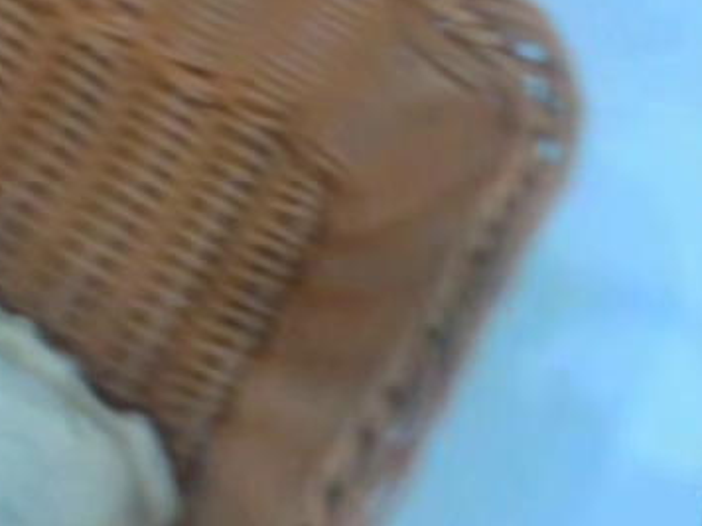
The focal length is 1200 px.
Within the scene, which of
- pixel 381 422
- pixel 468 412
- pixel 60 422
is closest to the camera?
pixel 381 422

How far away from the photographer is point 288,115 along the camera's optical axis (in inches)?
12.31

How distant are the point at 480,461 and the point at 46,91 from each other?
15.3 centimetres

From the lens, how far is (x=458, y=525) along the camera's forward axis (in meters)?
0.34

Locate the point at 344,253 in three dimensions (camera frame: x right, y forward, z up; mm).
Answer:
(-2, 304, 2)

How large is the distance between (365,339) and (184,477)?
6.8 centimetres

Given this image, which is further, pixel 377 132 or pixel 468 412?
pixel 468 412

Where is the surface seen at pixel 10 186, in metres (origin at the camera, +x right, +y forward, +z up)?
(-0.085, 0.309, 0.019)

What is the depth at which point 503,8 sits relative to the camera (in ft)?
0.82

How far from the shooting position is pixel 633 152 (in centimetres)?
34.5

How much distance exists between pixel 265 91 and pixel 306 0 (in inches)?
1.42

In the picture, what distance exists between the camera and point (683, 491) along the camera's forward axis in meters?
0.34

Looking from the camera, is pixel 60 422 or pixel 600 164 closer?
pixel 60 422

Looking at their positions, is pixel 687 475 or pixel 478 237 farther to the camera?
pixel 687 475

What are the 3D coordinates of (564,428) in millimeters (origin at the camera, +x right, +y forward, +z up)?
(61, 339, -48)

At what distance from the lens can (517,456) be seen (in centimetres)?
33.8

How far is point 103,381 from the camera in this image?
308 mm

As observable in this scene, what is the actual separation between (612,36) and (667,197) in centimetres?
5.0

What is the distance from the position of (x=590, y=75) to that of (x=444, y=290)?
126 mm

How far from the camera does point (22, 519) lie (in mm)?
267

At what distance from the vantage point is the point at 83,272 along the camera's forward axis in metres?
0.31

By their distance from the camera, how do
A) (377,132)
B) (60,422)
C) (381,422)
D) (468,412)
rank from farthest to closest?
(468,412), (377,132), (60,422), (381,422)

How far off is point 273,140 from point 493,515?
121 millimetres
